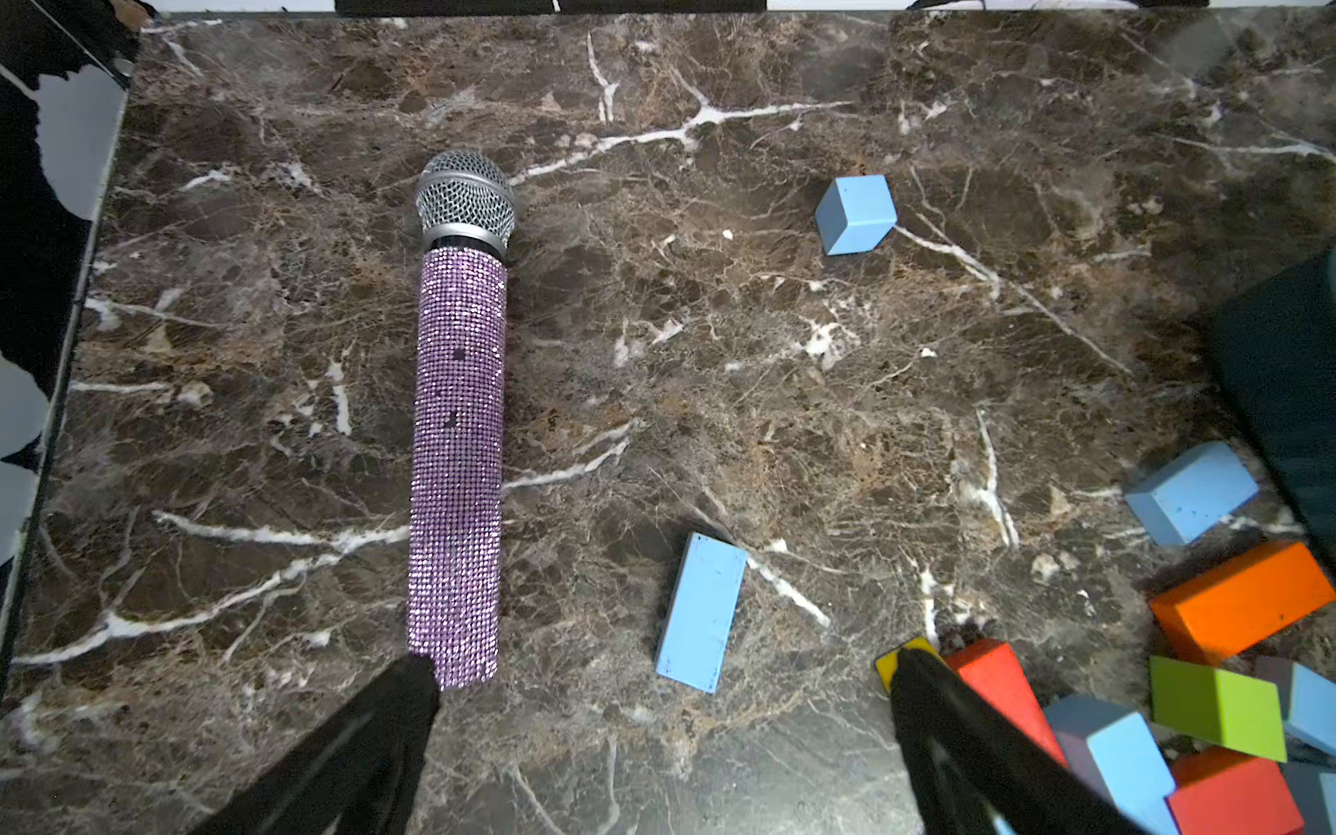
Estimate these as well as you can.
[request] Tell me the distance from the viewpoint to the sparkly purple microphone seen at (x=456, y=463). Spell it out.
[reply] twenty centimetres
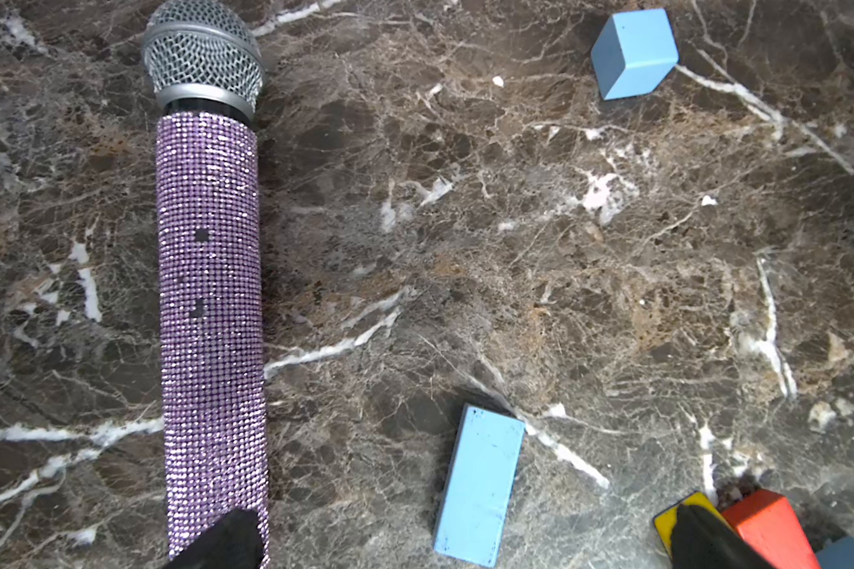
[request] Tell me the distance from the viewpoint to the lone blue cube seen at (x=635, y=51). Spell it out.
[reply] twenty-two centimetres
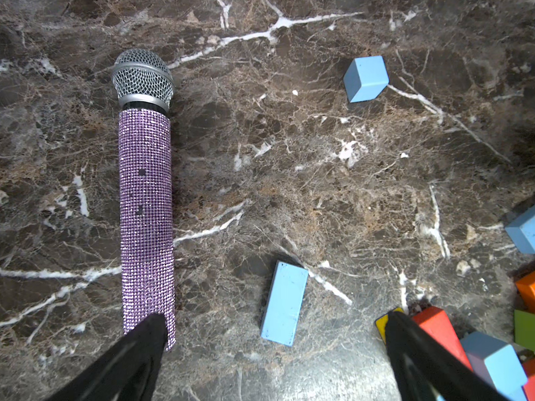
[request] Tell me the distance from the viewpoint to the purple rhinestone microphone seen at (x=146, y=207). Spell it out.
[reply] eighteen centimetres
